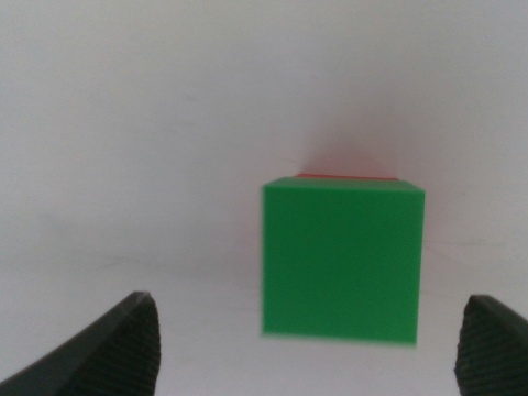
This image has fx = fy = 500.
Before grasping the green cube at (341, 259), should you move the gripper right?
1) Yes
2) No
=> 1) Yes
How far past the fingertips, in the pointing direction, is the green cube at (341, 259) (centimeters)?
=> 2.7 cm.
